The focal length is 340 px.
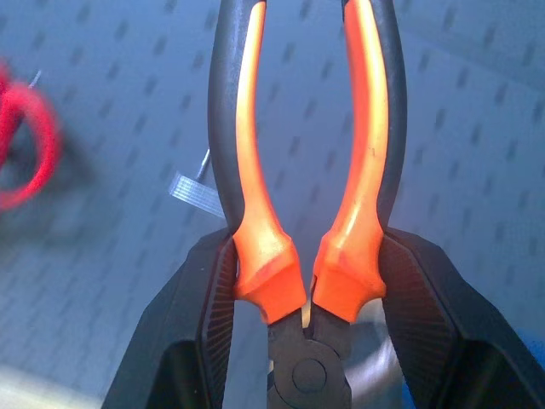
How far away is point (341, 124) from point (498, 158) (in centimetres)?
9.8

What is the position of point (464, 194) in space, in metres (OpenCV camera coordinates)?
(0.122, -0.006, 0.208)

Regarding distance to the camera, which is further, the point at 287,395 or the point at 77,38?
the point at 77,38

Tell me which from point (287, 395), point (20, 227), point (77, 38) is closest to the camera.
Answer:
point (287, 395)

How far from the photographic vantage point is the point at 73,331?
0.864ft

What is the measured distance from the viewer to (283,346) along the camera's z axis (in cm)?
8.6

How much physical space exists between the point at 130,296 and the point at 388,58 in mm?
233

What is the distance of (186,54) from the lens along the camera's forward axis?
0.187 meters

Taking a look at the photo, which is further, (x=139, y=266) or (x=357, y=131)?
(x=139, y=266)

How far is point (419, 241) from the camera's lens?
8.3 centimetres

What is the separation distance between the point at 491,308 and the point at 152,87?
0.191 metres

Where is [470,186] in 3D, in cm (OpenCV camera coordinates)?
(12.5, -1.1, 20.7)

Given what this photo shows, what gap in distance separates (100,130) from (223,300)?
169 millimetres

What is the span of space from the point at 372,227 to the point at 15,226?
0.813 ft

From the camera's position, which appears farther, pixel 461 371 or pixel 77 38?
pixel 77 38

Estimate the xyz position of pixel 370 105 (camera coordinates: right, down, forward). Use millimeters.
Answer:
(26, -25, 86)

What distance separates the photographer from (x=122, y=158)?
8.18 inches

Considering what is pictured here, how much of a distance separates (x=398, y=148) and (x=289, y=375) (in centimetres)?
6.4

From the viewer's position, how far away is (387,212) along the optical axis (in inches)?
3.48

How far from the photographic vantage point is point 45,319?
26.2cm

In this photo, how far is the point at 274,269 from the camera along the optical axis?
0.084 m

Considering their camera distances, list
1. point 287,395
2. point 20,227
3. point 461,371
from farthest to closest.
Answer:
point 20,227
point 287,395
point 461,371

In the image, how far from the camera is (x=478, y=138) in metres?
0.198
